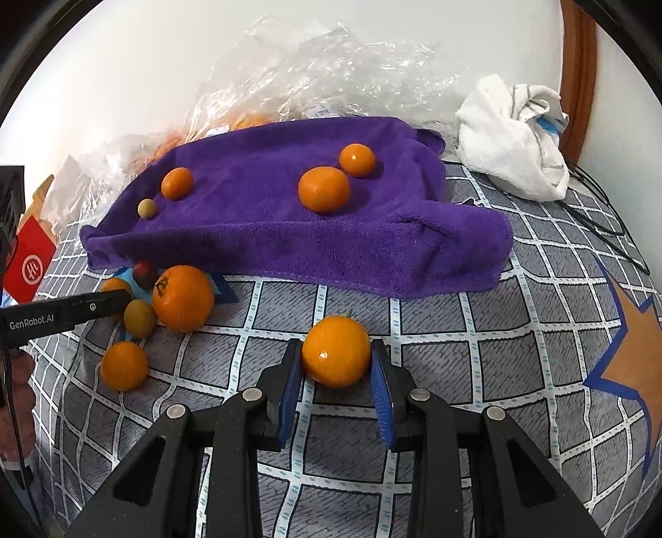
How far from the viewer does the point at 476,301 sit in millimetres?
135

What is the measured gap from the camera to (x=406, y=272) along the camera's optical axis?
135mm

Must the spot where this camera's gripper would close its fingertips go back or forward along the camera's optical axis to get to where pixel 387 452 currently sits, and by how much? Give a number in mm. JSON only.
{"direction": "back", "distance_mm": 35}

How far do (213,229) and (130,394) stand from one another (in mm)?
126

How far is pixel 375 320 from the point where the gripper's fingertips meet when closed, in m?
0.027

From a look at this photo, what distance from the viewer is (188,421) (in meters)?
0.063

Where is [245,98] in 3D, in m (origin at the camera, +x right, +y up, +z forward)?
(-0.149, 0.300, 0.320)

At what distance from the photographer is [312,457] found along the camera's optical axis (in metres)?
0.096

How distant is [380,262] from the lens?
0.136 m

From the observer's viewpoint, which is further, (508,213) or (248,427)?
(508,213)

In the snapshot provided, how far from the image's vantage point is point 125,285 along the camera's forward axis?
0.497ft

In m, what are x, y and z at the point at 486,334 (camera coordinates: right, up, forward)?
(0.083, -0.029, 0.121)

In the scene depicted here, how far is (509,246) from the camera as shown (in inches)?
4.90

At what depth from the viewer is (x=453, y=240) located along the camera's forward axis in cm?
12.4

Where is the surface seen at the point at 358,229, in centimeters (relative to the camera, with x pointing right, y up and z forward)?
(1.2, 2.8, 13.1)

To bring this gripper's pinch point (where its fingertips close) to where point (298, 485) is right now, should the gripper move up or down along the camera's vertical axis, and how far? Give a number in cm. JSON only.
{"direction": "down", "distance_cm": 5.5}

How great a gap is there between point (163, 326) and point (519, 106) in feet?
1.259

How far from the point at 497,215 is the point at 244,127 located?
0.355m

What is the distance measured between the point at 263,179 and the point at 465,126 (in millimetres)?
235

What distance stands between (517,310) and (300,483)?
14.9cm

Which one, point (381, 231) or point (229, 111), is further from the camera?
point (229, 111)

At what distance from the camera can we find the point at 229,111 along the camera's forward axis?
32.8 centimetres

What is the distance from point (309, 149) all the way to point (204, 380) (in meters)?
0.260

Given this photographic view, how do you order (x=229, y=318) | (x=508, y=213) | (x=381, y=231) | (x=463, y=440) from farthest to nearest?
(x=508, y=213) > (x=229, y=318) > (x=381, y=231) > (x=463, y=440)

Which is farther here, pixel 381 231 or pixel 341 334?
pixel 381 231

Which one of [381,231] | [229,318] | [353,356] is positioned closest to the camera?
[353,356]

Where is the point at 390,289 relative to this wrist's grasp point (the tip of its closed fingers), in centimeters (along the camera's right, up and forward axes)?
(2.9, 3.2, 1.3)
